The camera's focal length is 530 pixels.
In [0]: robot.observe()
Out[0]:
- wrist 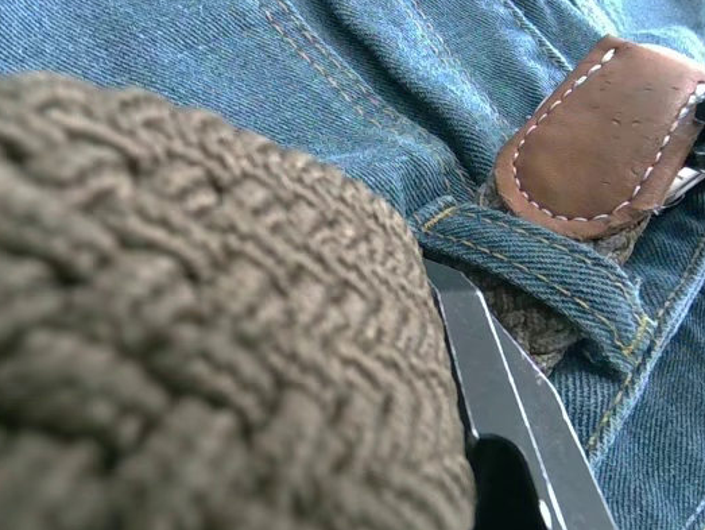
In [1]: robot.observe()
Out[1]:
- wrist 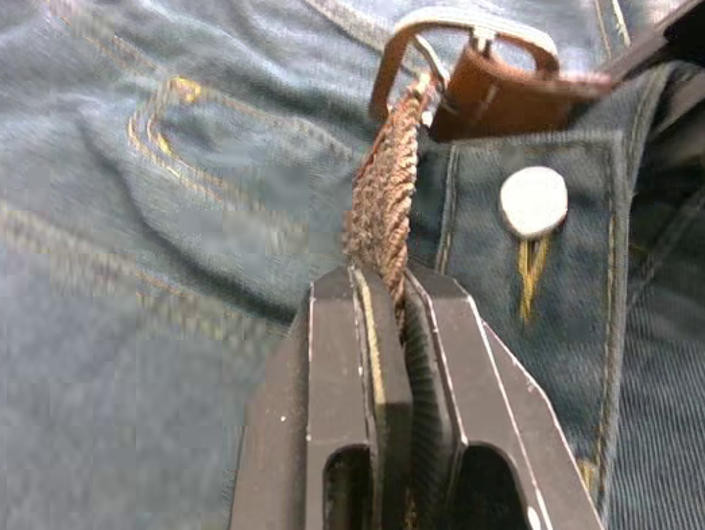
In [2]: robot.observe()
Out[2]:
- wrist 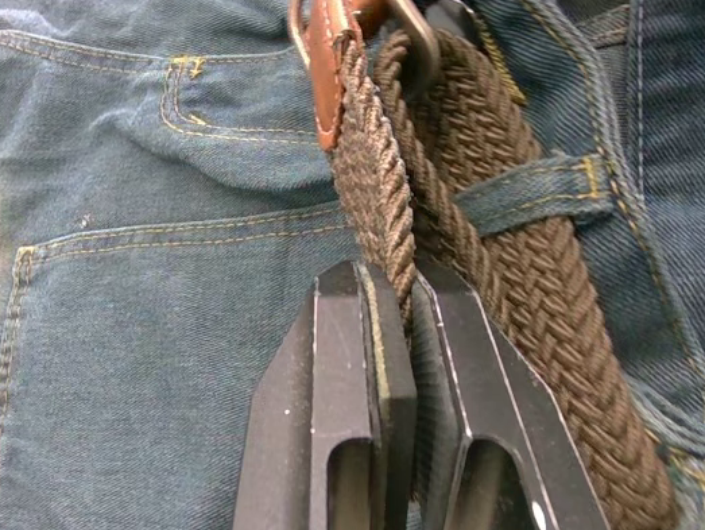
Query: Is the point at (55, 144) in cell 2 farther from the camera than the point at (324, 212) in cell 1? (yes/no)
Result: yes
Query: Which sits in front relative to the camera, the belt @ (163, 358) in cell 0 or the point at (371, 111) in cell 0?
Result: belt @ (163, 358) in cell 0
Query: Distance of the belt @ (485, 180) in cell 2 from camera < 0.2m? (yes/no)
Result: yes
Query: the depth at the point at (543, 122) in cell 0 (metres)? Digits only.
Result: 0.118
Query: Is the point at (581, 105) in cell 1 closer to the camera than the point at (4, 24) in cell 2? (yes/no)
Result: yes
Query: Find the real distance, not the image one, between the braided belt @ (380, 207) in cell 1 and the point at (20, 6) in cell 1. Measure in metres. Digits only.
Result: 0.216
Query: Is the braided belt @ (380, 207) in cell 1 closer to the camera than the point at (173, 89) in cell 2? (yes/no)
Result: yes
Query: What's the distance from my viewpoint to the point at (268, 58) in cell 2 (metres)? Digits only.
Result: 0.210
